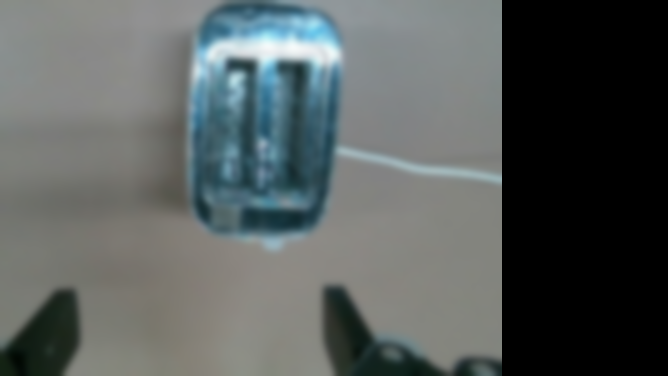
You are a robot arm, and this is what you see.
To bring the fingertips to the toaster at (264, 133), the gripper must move 5 cm to the right, 4 cm up and 27 cm forward.
